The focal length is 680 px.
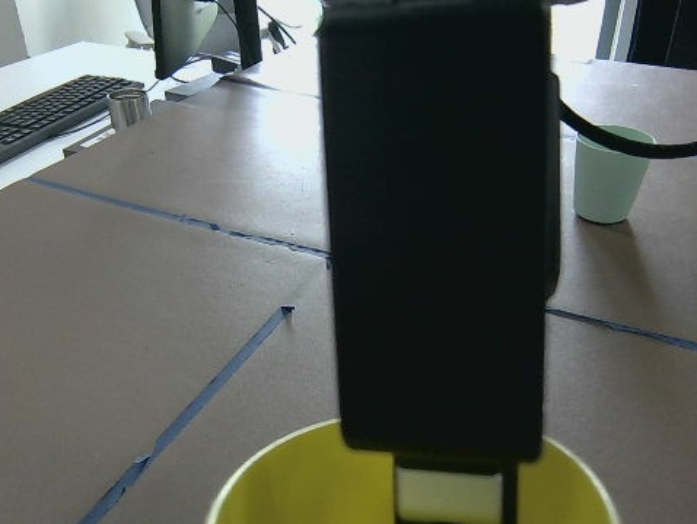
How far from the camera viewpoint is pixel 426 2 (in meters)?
0.095

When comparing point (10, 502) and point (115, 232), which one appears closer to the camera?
point (10, 502)

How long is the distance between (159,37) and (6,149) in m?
0.309

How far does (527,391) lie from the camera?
0.105 metres

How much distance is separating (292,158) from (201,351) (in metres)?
0.371

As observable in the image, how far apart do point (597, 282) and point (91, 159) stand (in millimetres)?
603

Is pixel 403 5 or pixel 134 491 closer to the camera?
pixel 403 5

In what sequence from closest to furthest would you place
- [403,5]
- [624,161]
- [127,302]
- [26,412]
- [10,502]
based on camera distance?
[403,5], [10,502], [26,412], [127,302], [624,161]

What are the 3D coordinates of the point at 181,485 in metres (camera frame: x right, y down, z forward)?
(-0.102, 0.137, 0.415)

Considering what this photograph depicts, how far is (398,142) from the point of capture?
0.100 meters

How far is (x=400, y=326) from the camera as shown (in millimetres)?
108

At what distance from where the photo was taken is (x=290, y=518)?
0.498ft

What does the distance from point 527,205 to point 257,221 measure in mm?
615

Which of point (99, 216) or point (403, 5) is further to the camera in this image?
point (99, 216)

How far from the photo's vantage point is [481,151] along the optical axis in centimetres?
9.7

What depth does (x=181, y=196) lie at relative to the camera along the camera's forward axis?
0.750 m

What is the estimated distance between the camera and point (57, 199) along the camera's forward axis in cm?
74.6

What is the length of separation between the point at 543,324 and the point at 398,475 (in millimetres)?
32

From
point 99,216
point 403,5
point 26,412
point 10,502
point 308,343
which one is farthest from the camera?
point 99,216

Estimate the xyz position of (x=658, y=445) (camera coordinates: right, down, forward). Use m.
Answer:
(0.203, 0.120, 0.438)

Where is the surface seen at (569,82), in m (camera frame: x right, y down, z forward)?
(0.354, -0.288, 1.086)

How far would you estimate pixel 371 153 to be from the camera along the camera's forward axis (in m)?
0.102

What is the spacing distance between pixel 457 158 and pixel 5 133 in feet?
3.830
